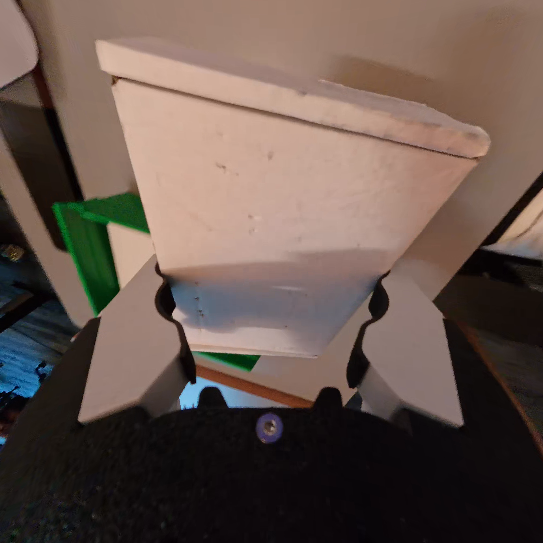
Q: So which is further, the spot at [177, 131] or the spot at [101, 259]?
A: The spot at [101, 259]
Q: How far off is the spot at [25, 355] from whoever took this picture?
A: About 113.2 inches
Q: From the camera's point of view, is the spot at [428, 226] more than 20 inches away?
A: No
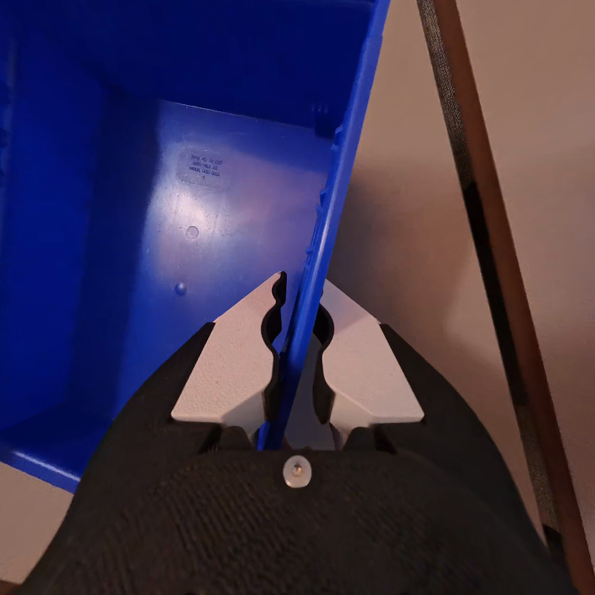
Q: So which is further, the spot at [380, 1] or the spot at [59, 517]?
A: The spot at [59, 517]
Q: How far off is the spot at [26, 388] from whoever took this picture?
A: About 7.6 inches
Q: From the camera's point of view, is the spot at [458, 410] more than 2 inches away?
A: Yes
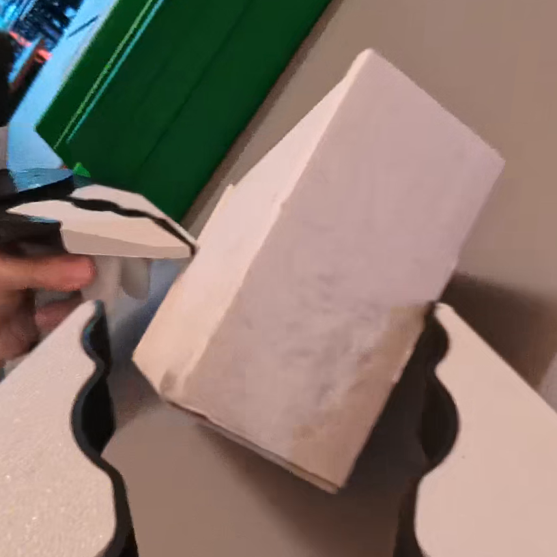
Q: So which is further, the spot at [534, 361] or the spot at [368, 220]?
A: The spot at [534, 361]
Q: How far off is the spot at [276, 433] from whoever took this picture?
A: About 5.4 inches
Q: From the camera's point of view, is the spot at [386, 266] more than 4.3 inches away?
A: Yes
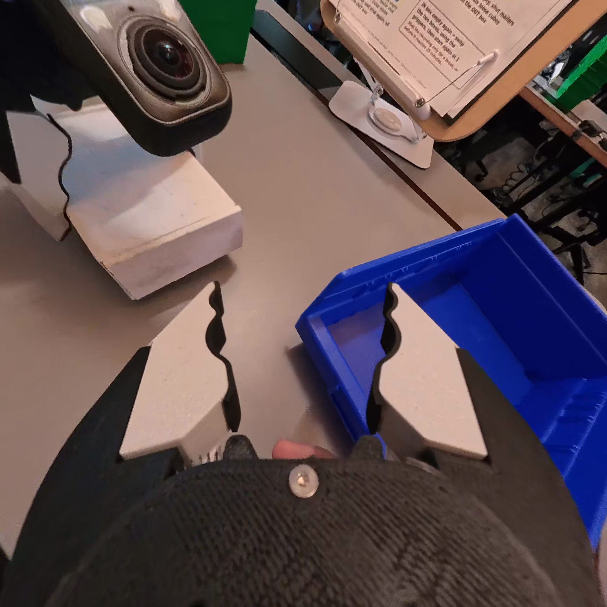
Q: So which is further, the spot at [438, 82] or the spot at [459, 459]?
A: The spot at [438, 82]
Q: How far off is the spot at [6, 186] from whoever took this picture?
A: About 8.9 inches
Q: From the camera's point of view, is the spot at [152, 20] more than 2 inches away?
A: Yes
